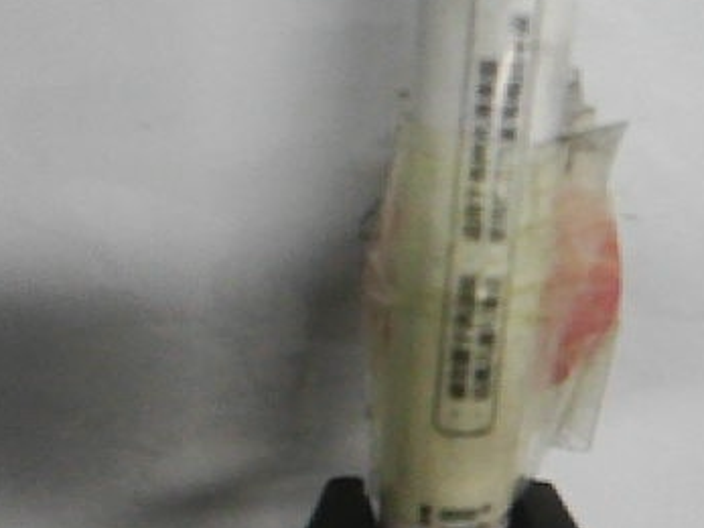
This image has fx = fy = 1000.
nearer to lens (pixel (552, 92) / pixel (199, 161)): Pixel (552, 92).
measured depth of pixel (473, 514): 10.1 cm.
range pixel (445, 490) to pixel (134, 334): 5.8 cm.
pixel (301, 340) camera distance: 14.2 cm.
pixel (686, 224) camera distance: 13.6 cm.
